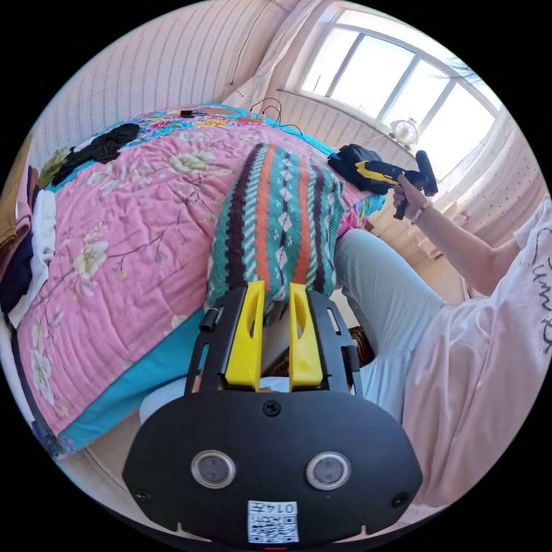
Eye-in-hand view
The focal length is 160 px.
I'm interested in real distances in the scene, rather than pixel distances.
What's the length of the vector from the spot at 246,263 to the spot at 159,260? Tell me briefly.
They're about 18.3 cm apart.
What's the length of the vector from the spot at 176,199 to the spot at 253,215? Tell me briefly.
They're about 24.6 cm apart.
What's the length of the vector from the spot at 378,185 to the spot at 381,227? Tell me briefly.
They're about 130.9 cm apart.
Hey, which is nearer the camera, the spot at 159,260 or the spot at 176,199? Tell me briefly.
The spot at 159,260 is nearer.
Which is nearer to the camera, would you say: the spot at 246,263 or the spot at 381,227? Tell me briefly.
The spot at 246,263.
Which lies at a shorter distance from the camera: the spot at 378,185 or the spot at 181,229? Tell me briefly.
That would be the spot at 181,229.
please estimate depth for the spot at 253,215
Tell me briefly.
About 31.7 cm from the camera.
